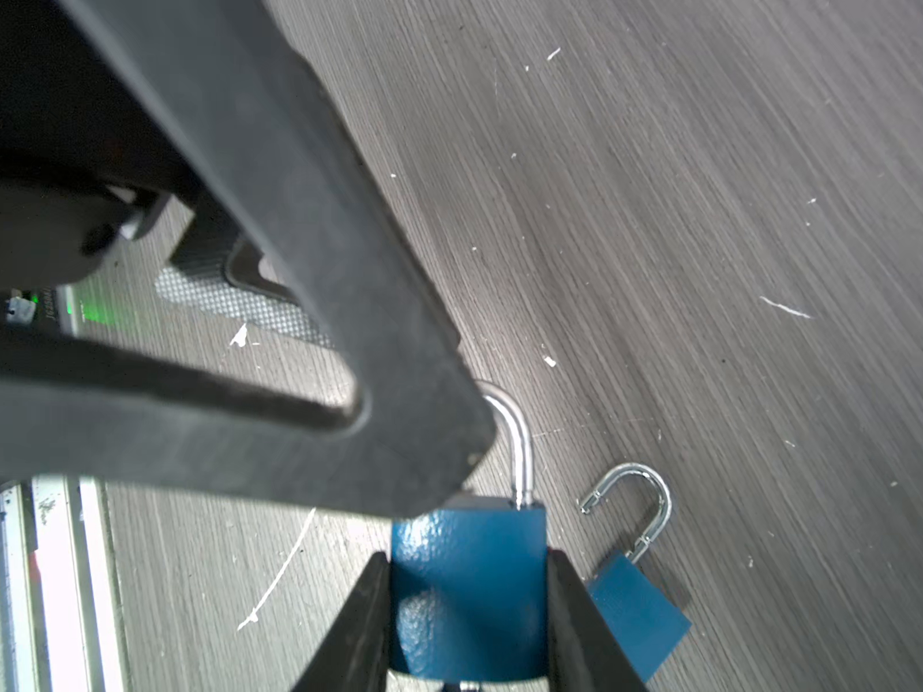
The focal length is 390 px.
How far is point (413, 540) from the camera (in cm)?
8.9
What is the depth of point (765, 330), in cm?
19.0
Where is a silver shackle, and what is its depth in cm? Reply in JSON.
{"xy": [629, 469], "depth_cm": 18.2}
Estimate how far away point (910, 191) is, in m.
0.193
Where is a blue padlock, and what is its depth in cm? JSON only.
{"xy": [467, 578], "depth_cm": 8.6}
